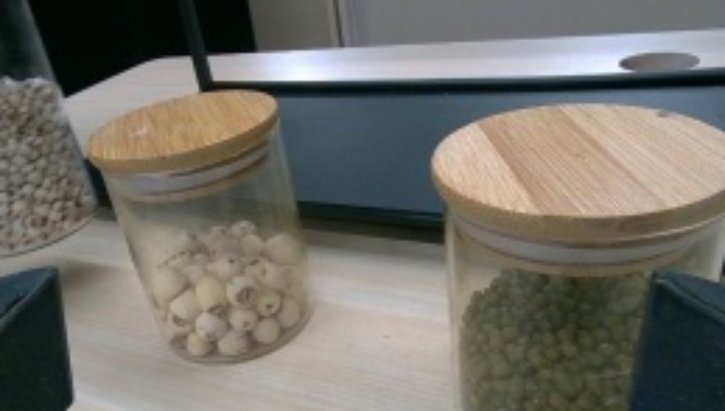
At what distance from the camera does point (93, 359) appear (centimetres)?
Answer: About 24.3 cm
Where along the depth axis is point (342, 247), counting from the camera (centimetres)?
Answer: About 30.4 cm
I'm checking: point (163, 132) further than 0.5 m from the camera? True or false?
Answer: False
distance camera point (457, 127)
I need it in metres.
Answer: About 0.414 m
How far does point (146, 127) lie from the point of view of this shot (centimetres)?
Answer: About 21.4 cm
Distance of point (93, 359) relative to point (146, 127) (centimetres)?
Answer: About 10.4 cm
